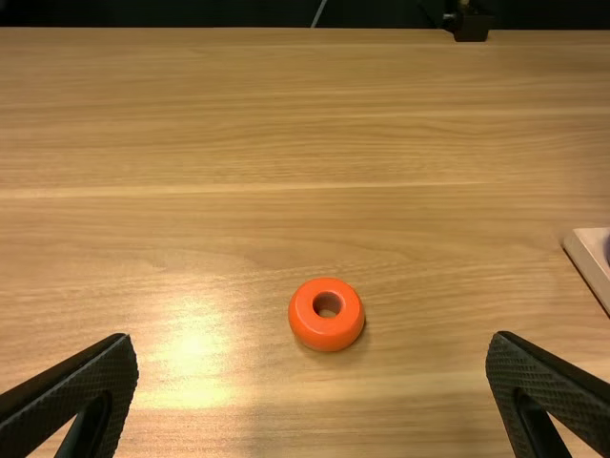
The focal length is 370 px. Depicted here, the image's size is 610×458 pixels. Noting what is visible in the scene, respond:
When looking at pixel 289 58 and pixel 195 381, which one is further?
pixel 289 58

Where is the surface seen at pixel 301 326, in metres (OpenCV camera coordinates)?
(-0.004, 0.053, 0.200)

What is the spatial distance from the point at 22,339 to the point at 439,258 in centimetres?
26.2

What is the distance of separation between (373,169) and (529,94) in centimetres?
24.8

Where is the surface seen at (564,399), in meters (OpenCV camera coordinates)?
(0.042, 0.028, 0.061)

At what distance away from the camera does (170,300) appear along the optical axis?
230mm

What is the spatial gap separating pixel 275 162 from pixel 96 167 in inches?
5.99

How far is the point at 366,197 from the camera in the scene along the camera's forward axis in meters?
0.300

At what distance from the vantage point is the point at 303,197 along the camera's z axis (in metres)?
0.296

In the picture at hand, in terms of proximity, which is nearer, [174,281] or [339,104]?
[174,281]

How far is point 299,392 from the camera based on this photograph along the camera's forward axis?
0.194 m

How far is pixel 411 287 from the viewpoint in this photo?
9.49 inches

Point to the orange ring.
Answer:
[327,337]

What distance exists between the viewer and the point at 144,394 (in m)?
0.191

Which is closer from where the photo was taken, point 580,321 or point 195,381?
point 195,381

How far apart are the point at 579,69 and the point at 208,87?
46.9cm

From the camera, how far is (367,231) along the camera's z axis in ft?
0.899

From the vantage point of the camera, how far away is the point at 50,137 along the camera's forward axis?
342 millimetres
